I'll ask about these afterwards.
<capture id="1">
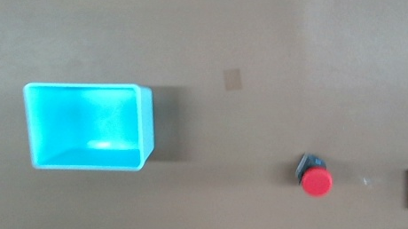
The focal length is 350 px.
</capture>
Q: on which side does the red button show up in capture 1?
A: Right
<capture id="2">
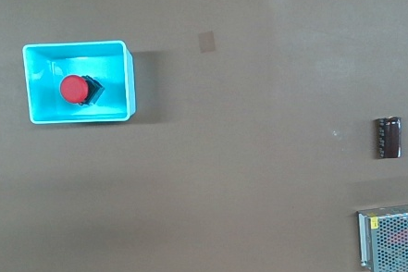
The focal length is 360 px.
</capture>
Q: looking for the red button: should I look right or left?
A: Left
